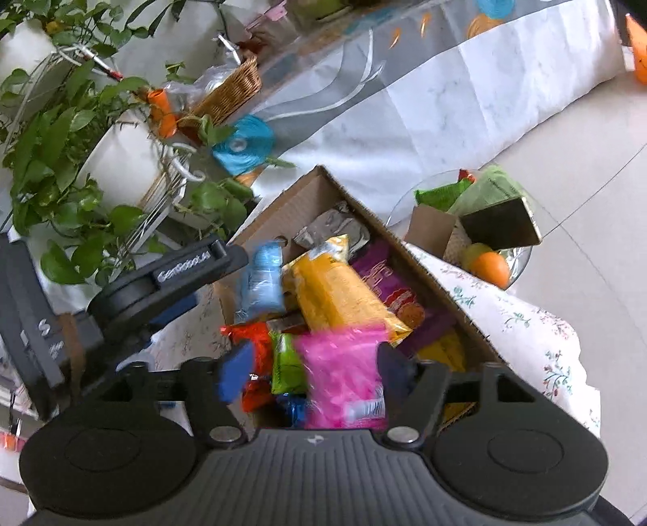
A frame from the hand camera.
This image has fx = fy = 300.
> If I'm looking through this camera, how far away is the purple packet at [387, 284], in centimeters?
25 cm
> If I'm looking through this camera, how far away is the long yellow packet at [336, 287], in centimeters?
23 cm
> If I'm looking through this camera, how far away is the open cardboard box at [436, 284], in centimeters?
20 cm
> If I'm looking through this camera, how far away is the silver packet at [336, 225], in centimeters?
32 cm
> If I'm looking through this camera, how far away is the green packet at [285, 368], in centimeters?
22 cm
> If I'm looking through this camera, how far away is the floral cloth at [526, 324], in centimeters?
21 cm
